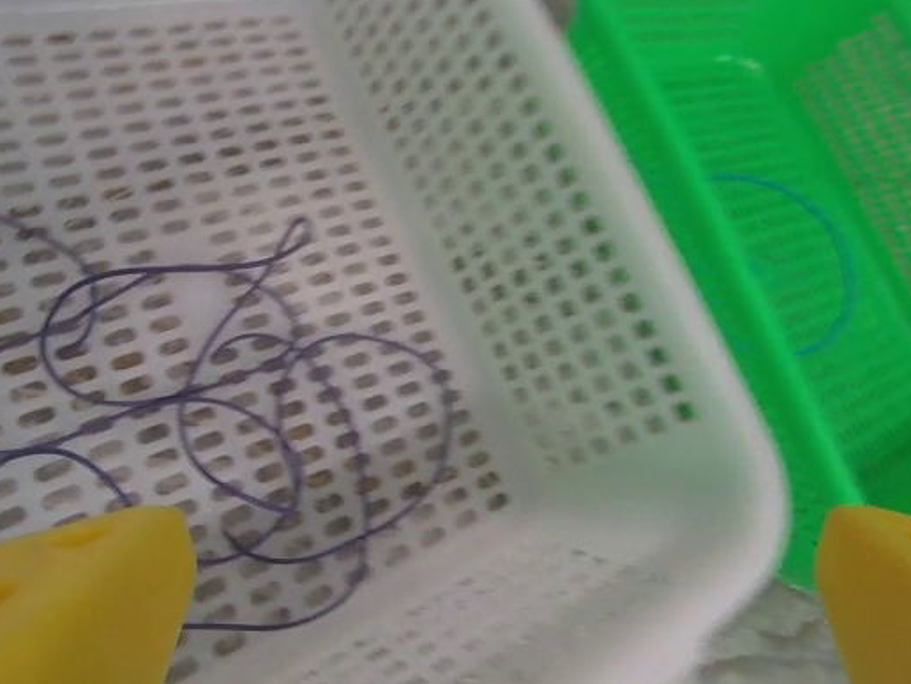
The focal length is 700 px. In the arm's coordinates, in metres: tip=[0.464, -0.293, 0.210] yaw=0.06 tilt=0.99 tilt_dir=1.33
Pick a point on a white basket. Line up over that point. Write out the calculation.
White basket: at (180, 55)
Where the gripper would land: (294, 604)
Gap right in the picture ≈ -0.081 m
Gap up in the picture ≈ 0.218 m
Picture right, in the arm's axes = (cos(yaw), sin(yaw)) = (cos(0.06), sin(0.06)) = (0.998, 0.060)
Picture up, in the arm's axes = (-sin(yaw), cos(yaw)) = (-0.060, 0.998)
Move = gap right × picture right + gap up × picture up = -0.081 × (0.998, 0.060) + 0.218 × (-0.060, 0.998) = (-0.094, 0.213) m
New position = tip + move = (0.464, -0.293) + (-0.094, 0.213) = (0.370, -0.080) m
Distance to move = √((-0.094)² + 0.213²) = 0.233 m
Already lined up (within 0.02 m)? 0.233 ≥ 0.02, so no
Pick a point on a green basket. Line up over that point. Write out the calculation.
Green basket: at (851, 205)
Where the gripper would land: (294, 604)
Gap right in the picture ≈ 0.327 m
Gap up in the picture ≈ 0.248 m
Picture right, in the arm's axes = (cos(yaw), sin(yaw)) = (cos(0.06), sin(0.06)) = (0.998, 0.060)
Picture up, in the arm's axes = (-sin(yaw), cos(yaw)) = (-0.060, 0.998)
Move = gap right × picture right + gap up × picture up = 0.327 × (0.998, 0.060) + 0.248 × (-0.060, 0.998) = (0.311, 0.267) m
New position = tip + move = (0.464, -0.293) + (0.311, 0.267) = (0.775, -0.026) m
Distance to move = √(0.311² + 0.267²) = 0.410 m
Already lined up (within 0.02 m)? 0.410 ≥ 0.02, so no
